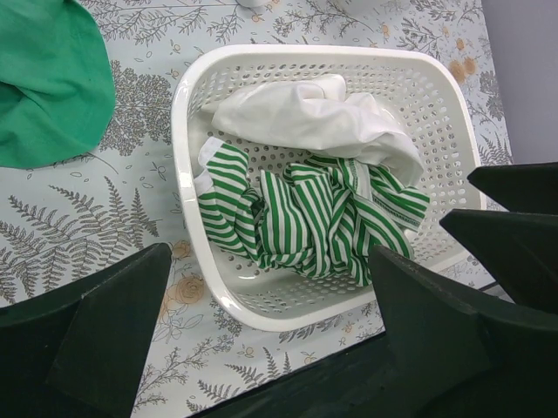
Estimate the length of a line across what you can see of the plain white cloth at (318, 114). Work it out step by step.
Physical size ≈ 17.4 cm
Edge pixels: (237, 91), (412, 141)
Size in pixels = sqrt((412 - 237)^2 + (141 - 91)^2) = 182 px
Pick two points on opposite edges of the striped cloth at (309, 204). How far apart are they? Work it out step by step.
Physical size ≈ 12.3 cm
Edge pixels: (299, 273), (317, 156)
Size in pixels = sqrt((317 - 299)^2 + (273 - 156)^2) = 118 px
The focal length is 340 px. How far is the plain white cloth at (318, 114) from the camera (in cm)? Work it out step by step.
Depth = focal length * physical size / size in pixels = 340 * 17.4 / 182 = 32.5 cm
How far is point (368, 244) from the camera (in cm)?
28.9
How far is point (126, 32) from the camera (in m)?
0.325
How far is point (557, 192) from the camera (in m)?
0.222
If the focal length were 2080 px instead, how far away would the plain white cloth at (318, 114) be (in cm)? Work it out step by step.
Depth = focal length * physical size / size in pixels = 2080 * 17.4 / 182 = 198.9 cm
